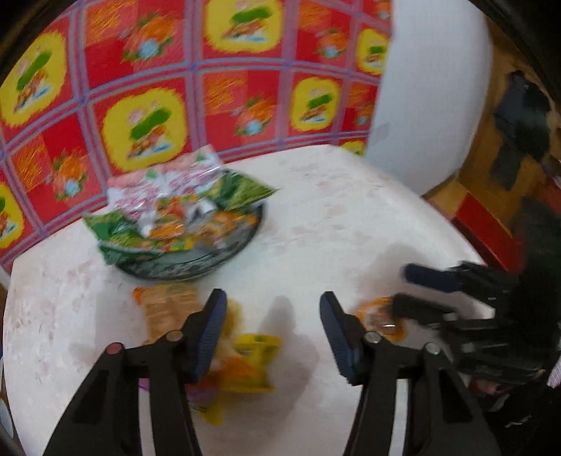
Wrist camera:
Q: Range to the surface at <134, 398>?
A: 4.9 cm
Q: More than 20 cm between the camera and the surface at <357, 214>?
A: yes
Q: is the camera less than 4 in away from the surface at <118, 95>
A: no
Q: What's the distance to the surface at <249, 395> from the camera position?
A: 11.2 cm
